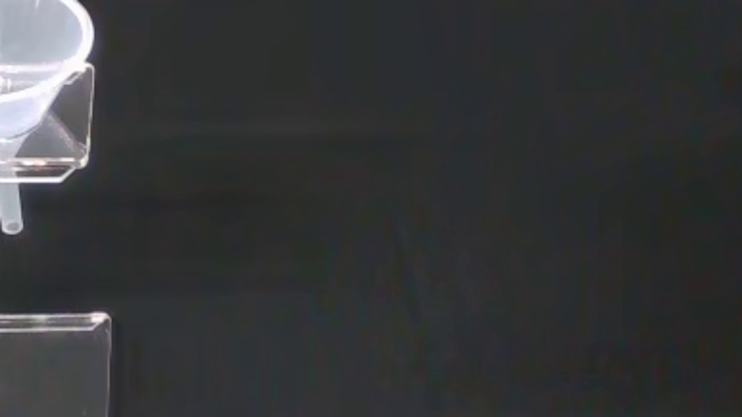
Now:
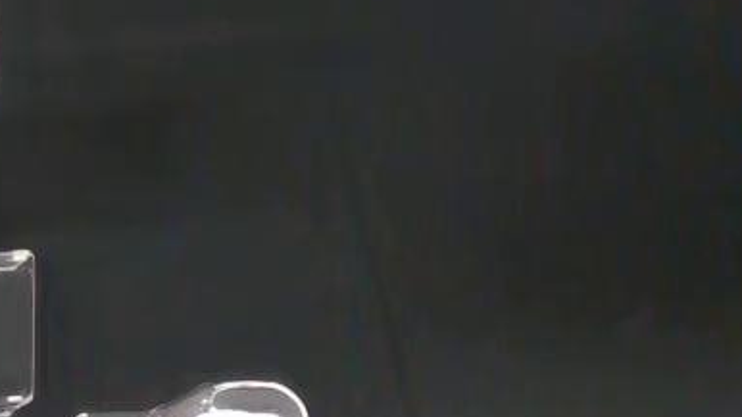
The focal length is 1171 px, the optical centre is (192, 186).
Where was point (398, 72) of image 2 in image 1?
[451, 166]
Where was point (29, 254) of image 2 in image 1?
[106, 316]
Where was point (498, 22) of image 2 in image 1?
[547, 124]
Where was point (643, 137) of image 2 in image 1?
[679, 236]
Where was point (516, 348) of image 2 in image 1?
out of view
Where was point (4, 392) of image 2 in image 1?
out of view
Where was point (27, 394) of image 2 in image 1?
out of view
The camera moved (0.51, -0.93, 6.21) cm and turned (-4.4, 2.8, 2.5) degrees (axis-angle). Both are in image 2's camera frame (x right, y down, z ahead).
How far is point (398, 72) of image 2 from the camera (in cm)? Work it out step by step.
Same point in image 1: (451, 166)
Lens distortion: small
Without the rotation = (451, 166) rotated by (4.4, -2.8, -2.5) degrees = (390, 66)
Parallax in x = 390 - 398 = -8 px, too small to triangulate
Depth ≈ 72.4 cm
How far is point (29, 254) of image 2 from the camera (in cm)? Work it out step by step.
Same point in image 1: (106, 316)
Lens distortion: small
Without the rotation = (106, 316) rotated by (4.4, -2.8, -2.5) degrees = (53, 231)
Parallax in x = 53 - 29 = 24 px
Pixels from centre = 53 - 192 = -139 px
Depth = (focal length · move right - pixels from centre · move ahead) / parallax = (1171 · 0.51 - (-139) · 6.21) / 24 = (597.21 - (-863.19)) / 24 = 1460.4 / 24 = 60.9 cm
